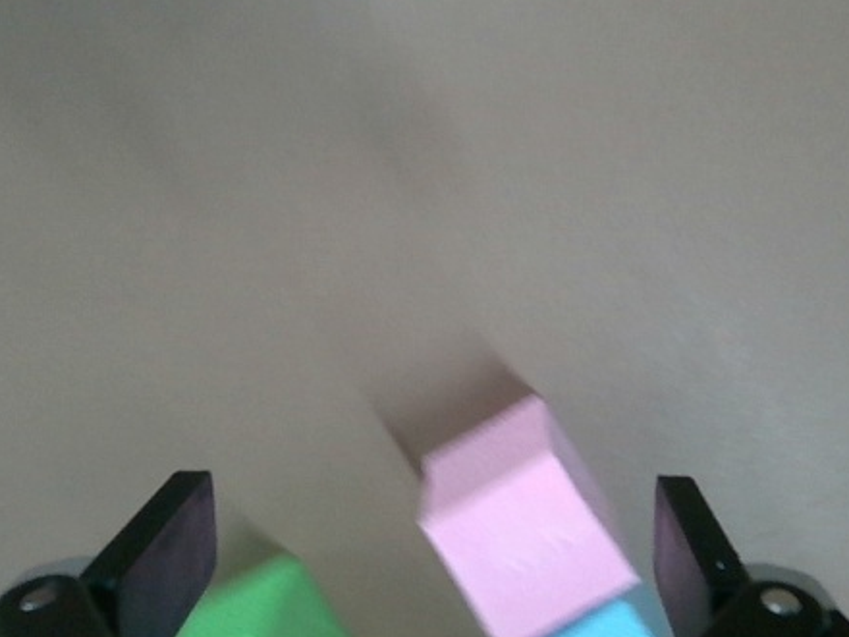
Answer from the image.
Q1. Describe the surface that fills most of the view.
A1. A plain greyish-beige surface

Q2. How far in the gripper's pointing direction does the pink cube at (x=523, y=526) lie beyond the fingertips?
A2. 106 millimeters

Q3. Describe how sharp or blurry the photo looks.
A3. Slightly blurry and soft

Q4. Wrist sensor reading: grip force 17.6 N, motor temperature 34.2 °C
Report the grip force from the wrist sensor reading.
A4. 17.6 N

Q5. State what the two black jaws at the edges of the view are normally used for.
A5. Gripping and holding objects

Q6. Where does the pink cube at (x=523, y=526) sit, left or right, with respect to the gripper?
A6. right

